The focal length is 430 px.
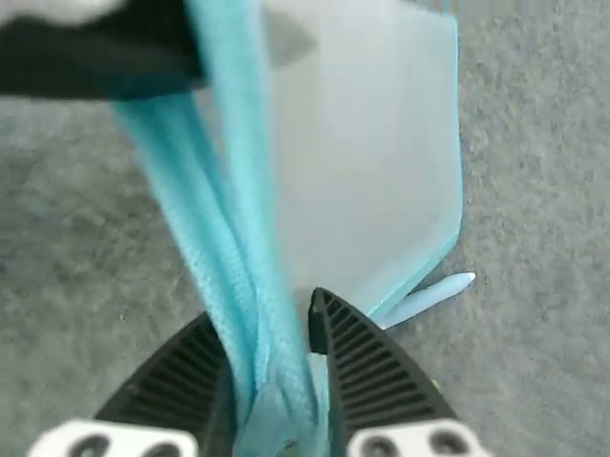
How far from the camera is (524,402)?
0.890 ft

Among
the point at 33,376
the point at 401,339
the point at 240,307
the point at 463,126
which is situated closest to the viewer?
the point at 240,307

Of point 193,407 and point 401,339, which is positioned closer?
point 193,407

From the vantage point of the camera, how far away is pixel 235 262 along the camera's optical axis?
0.100 meters

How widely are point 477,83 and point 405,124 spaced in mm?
71

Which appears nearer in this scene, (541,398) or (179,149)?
(179,149)

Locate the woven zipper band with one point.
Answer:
[238, 189]

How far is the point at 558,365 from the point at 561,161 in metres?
0.137

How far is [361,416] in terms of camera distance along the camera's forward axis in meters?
0.082

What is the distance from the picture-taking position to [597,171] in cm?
30.7

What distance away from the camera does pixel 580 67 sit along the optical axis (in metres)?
0.309

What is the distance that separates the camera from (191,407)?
3.16 inches

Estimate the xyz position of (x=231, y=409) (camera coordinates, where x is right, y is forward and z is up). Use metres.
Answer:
(-0.018, 0.093, -0.039)

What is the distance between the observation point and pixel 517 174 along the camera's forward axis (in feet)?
0.928

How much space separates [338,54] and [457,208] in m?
0.115

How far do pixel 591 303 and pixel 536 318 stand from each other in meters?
0.050

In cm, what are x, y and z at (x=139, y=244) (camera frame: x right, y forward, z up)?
(-8.3, 20.4, -0.7)

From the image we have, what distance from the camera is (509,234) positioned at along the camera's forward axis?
0.910ft
